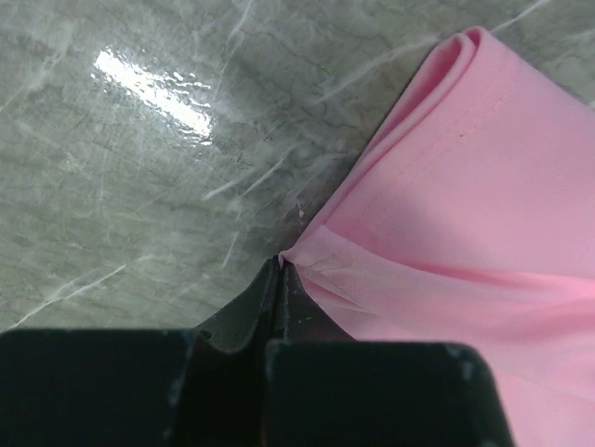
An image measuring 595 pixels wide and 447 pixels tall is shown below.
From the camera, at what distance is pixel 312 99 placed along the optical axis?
5.00 inches

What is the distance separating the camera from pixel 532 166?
0.139m

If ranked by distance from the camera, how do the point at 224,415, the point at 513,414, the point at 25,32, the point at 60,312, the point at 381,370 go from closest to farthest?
the point at 381,370 → the point at 224,415 → the point at 25,32 → the point at 60,312 → the point at 513,414

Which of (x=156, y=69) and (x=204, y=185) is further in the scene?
(x=204, y=185)

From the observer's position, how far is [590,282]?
0.167 m

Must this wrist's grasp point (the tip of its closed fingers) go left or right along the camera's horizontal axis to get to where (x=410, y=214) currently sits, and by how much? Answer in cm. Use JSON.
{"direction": "right", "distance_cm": 5.2}

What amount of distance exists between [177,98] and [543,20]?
0.410 ft

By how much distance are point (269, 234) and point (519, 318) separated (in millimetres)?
128

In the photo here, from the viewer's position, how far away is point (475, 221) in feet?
0.493

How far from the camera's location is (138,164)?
5.31 inches

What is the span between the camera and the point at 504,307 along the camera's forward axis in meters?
0.171

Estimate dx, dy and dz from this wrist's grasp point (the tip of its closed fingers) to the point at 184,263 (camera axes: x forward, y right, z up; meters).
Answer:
(0.010, -0.043, 0.001)

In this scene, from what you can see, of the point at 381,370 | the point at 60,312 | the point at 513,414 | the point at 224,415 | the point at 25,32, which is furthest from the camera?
the point at 513,414

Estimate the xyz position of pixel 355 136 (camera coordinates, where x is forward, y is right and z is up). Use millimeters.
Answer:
(135, 22, 33)

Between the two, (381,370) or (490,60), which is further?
(490,60)

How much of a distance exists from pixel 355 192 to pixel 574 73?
0.287ft

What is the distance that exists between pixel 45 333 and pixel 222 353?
0.70 inches

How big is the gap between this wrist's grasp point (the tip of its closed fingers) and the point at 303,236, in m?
0.017

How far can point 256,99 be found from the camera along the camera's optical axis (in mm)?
126

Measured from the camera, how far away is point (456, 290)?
0.165 m

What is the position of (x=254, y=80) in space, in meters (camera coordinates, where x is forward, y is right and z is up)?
(0.123, -0.014, 0.049)

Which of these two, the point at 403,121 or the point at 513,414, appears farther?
the point at 513,414

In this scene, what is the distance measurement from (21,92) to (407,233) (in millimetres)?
149

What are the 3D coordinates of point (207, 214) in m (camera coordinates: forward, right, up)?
(0.148, -0.036, 0.005)

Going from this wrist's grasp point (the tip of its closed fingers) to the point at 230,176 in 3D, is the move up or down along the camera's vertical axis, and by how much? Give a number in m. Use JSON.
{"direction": "up", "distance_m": 0.037}

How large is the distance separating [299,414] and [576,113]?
6.05 inches

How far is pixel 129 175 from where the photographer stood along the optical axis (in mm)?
137
